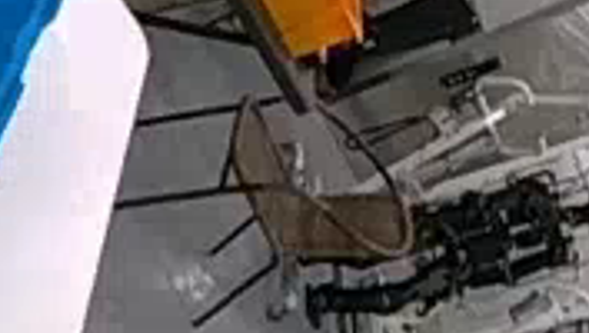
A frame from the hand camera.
Operator: Depth check: which is nearer the camera, the point at (367, 278) or the point at (227, 61)?
1. the point at (367, 278)
2. the point at (227, 61)
Robot: 2
Operator: Is the point at (291, 301) nearer the camera than the point at (580, 8), or is it the reverse?
1. the point at (291, 301)
2. the point at (580, 8)
Robot: 1
Operator: Where along the depth axis is the point at (114, 218), counting from the camera?
1. 9.68 meters
2. 2.17 meters
3. 4.58 meters
Robot: 2
